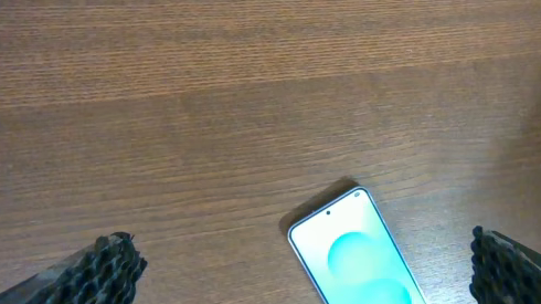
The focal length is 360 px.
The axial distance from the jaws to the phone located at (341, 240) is 13.4 cm.
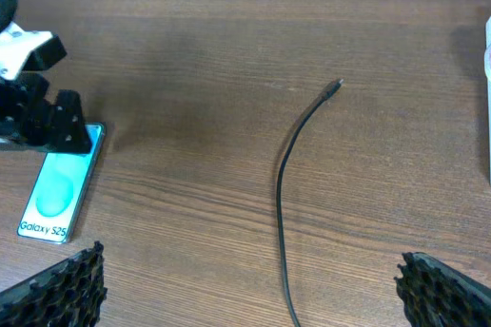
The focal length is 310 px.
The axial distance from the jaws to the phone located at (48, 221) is 21.5 cm.
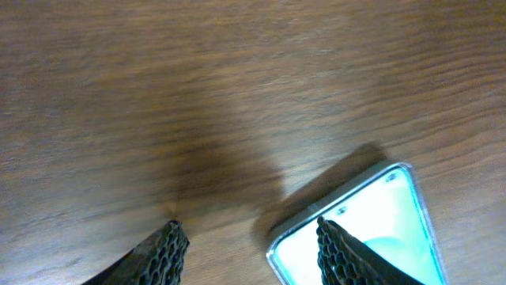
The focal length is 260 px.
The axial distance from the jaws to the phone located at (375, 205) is 1.5 cm.
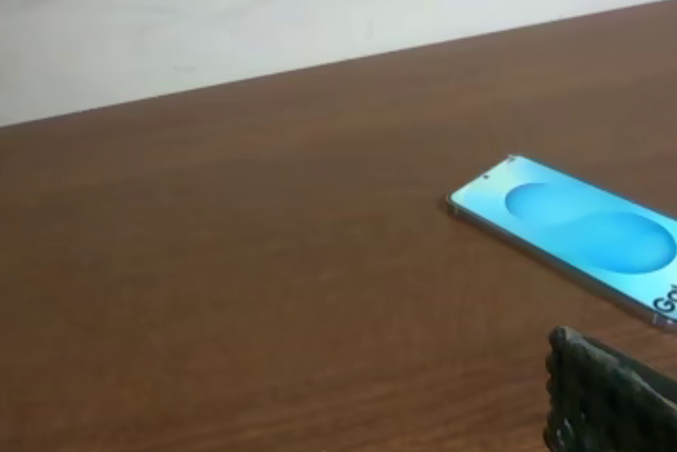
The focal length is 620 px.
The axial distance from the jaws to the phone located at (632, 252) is 19.6 cm.
